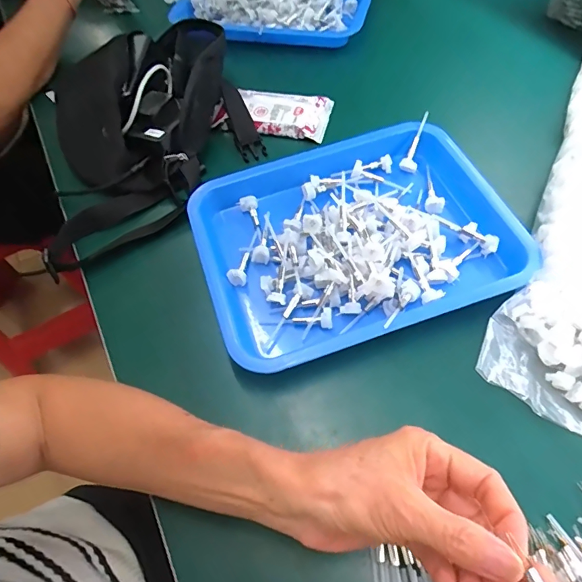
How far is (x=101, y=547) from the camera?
1.345 ft

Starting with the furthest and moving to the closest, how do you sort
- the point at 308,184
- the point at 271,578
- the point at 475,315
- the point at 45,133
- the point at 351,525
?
the point at 45,133, the point at 308,184, the point at 475,315, the point at 271,578, the point at 351,525

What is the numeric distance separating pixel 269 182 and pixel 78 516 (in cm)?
38.9

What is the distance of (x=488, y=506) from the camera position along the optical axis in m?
0.231

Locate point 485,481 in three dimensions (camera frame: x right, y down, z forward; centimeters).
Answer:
(10.3, 10.1, 23.6)

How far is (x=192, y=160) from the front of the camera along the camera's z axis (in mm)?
491

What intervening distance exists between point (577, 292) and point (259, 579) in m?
0.330

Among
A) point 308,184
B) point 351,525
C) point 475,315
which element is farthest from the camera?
point 308,184

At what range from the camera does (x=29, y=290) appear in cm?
119.9

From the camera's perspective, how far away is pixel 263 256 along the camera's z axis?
16.71 inches

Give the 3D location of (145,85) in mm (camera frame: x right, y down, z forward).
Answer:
(-162, -229, 495)

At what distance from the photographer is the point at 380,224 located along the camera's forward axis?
427 millimetres

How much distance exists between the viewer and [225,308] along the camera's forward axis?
397 mm

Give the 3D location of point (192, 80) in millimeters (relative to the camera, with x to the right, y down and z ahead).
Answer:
(-108, -230, 485)

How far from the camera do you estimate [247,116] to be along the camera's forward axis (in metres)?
0.538

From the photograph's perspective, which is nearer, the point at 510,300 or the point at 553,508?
the point at 553,508

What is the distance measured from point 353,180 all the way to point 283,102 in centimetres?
14.1

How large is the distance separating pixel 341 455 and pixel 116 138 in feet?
1.933

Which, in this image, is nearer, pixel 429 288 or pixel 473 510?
pixel 473 510

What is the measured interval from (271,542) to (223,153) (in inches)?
16.11

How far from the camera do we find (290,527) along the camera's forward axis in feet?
0.818

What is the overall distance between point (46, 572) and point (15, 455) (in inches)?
5.74

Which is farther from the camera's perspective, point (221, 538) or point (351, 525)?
point (221, 538)
